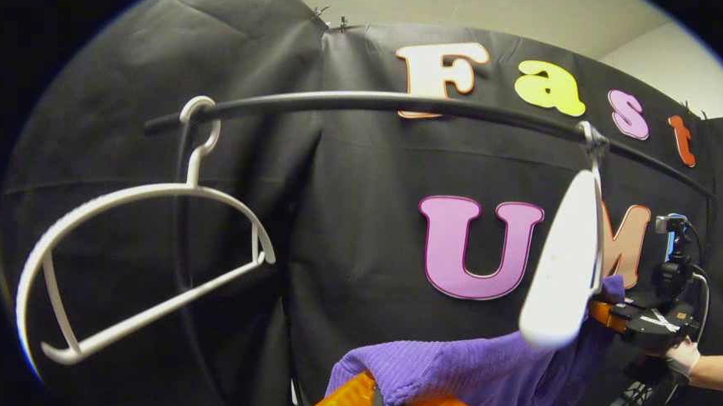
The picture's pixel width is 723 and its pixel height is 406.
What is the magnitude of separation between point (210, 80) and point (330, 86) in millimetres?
422

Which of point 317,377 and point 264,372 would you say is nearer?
point 264,372

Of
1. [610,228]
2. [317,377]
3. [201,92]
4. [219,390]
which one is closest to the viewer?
[219,390]

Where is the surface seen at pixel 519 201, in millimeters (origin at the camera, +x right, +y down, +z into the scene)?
(375, -18, 560)

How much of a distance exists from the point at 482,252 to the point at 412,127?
394mm

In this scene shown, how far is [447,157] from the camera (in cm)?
61.9

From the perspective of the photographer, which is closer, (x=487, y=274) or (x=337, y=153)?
(x=487, y=274)

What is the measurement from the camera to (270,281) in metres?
0.592

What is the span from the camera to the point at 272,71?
0.544 metres

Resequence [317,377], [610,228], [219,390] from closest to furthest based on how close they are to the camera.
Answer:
[219,390], [610,228], [317,377]

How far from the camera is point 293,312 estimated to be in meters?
0.654

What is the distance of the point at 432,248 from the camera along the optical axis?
0.605 metres

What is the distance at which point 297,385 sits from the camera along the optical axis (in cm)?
63.3

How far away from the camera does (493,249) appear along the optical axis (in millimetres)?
569

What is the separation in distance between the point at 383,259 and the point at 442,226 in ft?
0.549

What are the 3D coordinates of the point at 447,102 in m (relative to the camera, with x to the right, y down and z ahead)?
(0.062, -0.090, 0.185)

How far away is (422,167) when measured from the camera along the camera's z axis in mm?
631

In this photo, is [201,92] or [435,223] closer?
[201,92]

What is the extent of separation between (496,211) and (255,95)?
618 millimetres

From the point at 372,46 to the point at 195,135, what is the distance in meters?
0.761

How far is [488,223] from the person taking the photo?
1.900 feet

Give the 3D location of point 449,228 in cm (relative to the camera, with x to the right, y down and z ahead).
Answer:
(20.7, 6.6, 60.1)

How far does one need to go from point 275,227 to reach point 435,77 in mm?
612
